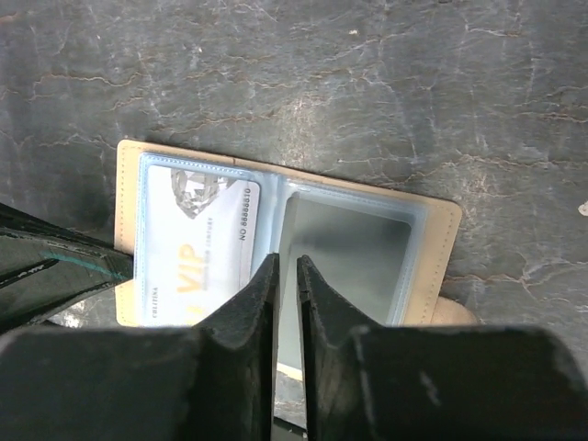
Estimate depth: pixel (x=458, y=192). approximately 14.6 cm
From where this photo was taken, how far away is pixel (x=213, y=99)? approximately 16.8 cm
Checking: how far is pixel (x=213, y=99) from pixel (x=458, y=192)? approximately 11.6 cm
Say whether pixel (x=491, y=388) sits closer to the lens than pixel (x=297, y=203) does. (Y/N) Y
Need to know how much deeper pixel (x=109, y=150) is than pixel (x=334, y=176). approximately 3.3 cm
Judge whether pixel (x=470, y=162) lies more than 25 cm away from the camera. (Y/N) N
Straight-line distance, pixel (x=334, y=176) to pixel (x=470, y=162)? approximately 5.5 cm
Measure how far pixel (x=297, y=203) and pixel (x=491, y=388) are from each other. approximately 13.6 cm
